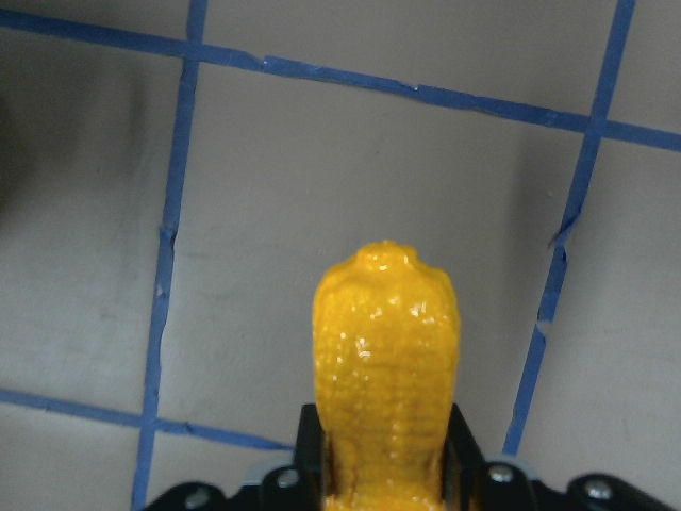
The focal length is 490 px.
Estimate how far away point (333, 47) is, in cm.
27.9
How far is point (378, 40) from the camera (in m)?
0.278
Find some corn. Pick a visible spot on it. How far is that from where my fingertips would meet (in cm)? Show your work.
Where the fingertips would meet: pixel (379, 433), depth ≈ 16.0 cm
Corn: pixel (384, 314), depth ≈ 13.6 cm
Forward = object depth − fingertip depth = 13.6 − 16.0 = -2.4 cm
Right of the fingertips ≈ 0.0 cm
Down from the fingertips ≈ -4.1 cm
Total distance = √(forward² + right² + down²) = √((-2.4)² + 0.0² + (-4.1)²) = 4.8 cm
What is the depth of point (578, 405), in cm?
31.3
